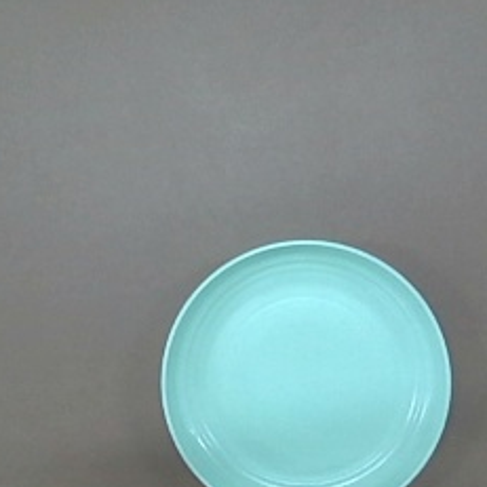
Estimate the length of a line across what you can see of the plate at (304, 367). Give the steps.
True size ≈ 19.5 cm
Edges: (163, 382), (450, 382)
Size in the image = 450 - 163 = 287 px
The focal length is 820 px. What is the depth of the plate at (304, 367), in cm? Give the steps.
Depth = focal length × true size / size in the image = 820 × 19.5 / 287 = 55.7 cm
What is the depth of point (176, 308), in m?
0.579
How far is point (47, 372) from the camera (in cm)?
58.5
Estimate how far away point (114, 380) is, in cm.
58.5
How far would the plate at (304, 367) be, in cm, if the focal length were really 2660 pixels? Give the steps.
Depth = focal length × true size / size in the image = 2660 × 19.5 / 287 = 180.7 cm
